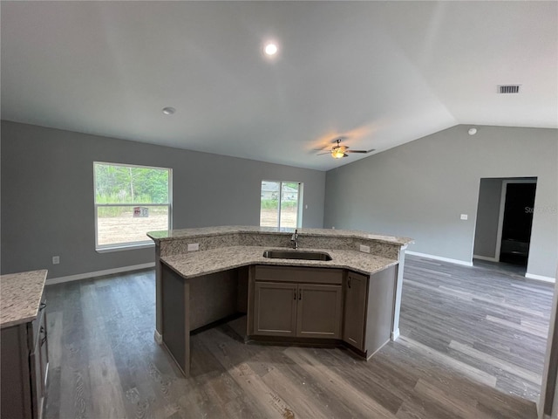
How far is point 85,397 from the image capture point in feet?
5.46

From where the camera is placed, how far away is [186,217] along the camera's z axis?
494 cm

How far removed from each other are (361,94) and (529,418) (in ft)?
12.0

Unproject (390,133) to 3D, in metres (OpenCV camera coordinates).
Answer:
(2.56, -1.74, 5.37)

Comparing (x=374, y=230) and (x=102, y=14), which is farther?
(x=374, y=230)

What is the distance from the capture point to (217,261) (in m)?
2.13

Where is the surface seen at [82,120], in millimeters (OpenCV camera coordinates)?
(-2777, -1262, 3293)

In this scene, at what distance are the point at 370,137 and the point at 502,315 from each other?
391 cm

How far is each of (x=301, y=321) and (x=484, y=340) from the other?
6.74 ft

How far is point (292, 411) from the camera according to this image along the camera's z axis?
1.61 metres

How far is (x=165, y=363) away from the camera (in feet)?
6.63

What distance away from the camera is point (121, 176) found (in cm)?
418

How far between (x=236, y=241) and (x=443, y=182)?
5.53m

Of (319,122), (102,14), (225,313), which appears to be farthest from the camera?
(319,122)

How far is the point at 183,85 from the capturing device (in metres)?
2.76

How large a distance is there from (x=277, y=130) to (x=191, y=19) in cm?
253

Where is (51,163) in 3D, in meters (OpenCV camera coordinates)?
(-3.39, -0.68, 3.47)

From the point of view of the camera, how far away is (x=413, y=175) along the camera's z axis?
622 cm

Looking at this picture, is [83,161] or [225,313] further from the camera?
[83,161]

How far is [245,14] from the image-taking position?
1.97 m

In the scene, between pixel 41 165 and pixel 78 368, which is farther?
pixel 41 165

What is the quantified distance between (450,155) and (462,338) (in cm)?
460

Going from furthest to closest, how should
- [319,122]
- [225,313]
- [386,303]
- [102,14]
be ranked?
[319,122], [225,313], [386,303], [102,14]
